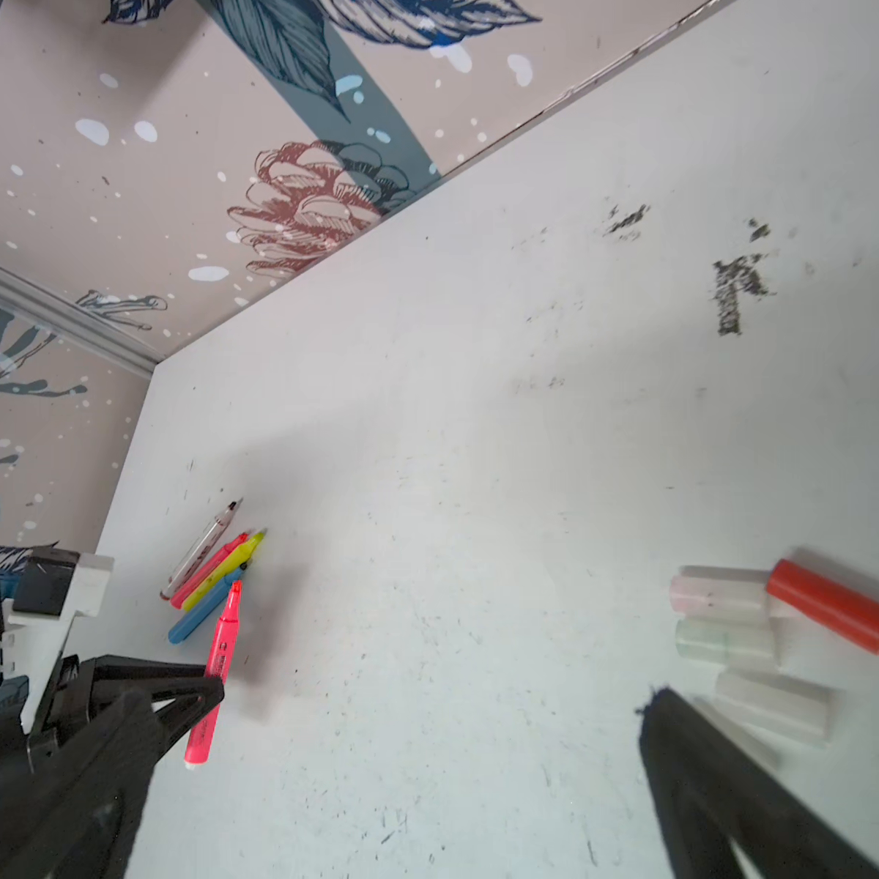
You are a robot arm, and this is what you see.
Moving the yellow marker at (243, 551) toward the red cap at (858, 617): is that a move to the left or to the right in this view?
Right

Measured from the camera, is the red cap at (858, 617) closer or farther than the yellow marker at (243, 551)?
Closer

